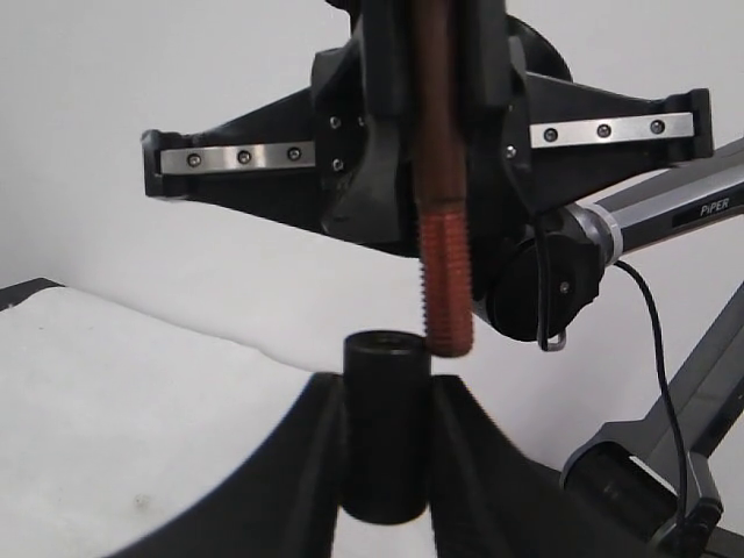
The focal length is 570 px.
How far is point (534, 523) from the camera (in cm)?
6.7
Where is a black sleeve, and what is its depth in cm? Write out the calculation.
Pixel: (385, 466)
Edges: (386, 524), (388, 331)
Apparent size = √((388 − 386)² + (524 − 331)²) = 193 px
Real size ≈ 3.5 cm
Distance from the camera = focal length × real size / apparent size = 570 × 3.5 / 193 = 10.3 cm
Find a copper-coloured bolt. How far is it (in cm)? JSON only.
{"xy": [442, 256], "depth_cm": 10.4}
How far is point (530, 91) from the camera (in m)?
0.163
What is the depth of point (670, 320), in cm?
67.5
